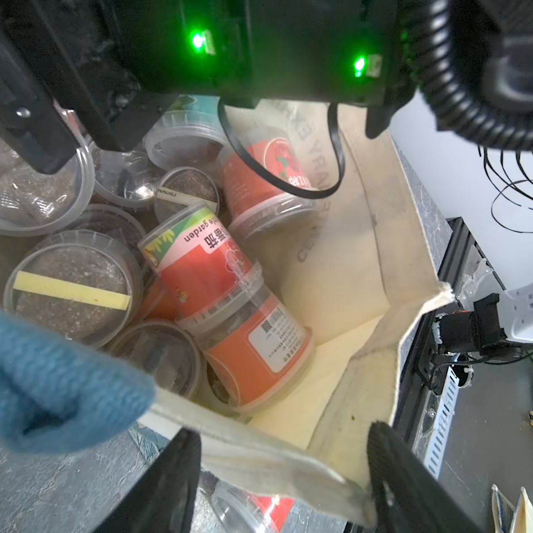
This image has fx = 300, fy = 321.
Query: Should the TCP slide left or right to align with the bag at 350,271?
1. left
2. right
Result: 2. right
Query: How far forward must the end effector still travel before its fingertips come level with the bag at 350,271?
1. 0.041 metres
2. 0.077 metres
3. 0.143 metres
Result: 3. 0.143 metres
